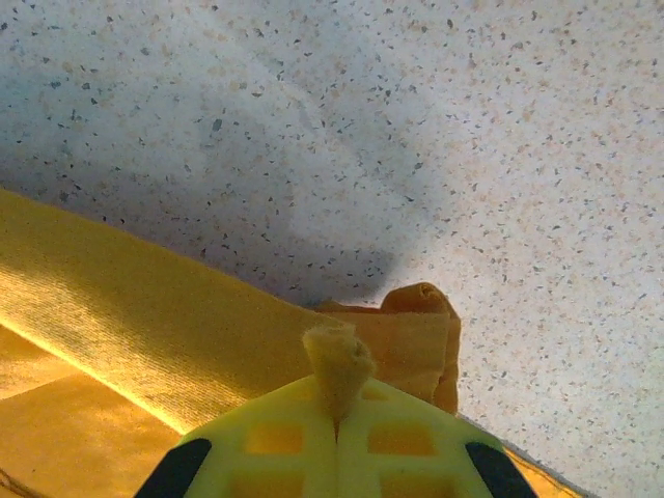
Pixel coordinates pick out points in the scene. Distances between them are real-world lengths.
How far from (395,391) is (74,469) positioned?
195mm

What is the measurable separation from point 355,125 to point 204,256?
0.091m

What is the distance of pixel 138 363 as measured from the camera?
0.129 m

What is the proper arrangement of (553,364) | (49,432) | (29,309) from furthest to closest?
(553,364), (49,432), (29,309)

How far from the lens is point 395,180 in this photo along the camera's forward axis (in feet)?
0.643

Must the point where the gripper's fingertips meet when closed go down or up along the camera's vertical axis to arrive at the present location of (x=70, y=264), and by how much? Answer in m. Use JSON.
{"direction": "up", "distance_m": 0.029}

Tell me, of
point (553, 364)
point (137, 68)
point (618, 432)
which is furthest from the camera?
point (618, 432)

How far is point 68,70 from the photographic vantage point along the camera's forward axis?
15.5cm

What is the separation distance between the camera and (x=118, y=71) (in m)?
0.159

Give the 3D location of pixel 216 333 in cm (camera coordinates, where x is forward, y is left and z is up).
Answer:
(13.5, 3.9, -2.9)

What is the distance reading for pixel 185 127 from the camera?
16.9cm

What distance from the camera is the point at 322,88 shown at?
0.584 feet

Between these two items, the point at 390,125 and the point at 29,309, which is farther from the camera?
the point at 390,125

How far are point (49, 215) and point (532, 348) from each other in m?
0.253

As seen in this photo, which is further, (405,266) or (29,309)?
(405,266)

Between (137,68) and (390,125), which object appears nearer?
(137,68)

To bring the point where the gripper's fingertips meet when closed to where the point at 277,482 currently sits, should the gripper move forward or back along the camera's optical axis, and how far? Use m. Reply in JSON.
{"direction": "back", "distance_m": 0.034}

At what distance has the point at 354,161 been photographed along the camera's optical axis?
0.189 metres

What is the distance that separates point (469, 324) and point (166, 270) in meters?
0.163

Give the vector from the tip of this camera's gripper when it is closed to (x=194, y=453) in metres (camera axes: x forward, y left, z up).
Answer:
(-0.034, 0.022, 0.004)

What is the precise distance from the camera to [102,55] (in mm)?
156

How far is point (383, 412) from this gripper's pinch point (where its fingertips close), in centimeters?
2.3

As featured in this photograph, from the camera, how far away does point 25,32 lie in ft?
0.490

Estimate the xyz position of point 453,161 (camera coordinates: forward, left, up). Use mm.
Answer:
(201, -61, 43)

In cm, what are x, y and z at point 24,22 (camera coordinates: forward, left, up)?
(14.9, 11.4, 8.4)

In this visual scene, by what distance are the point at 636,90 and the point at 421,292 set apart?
6.54 inches

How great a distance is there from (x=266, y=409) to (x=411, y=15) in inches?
6.95
